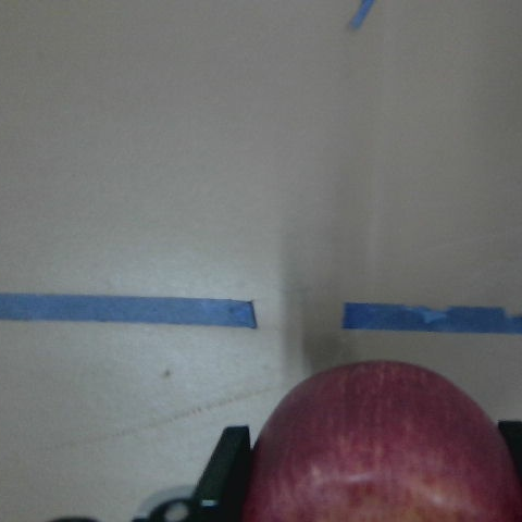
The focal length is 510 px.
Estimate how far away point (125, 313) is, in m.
0.188
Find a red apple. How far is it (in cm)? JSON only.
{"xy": [378, 440], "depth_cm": 12.1}
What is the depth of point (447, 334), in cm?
18.9
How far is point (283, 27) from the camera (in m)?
0.174
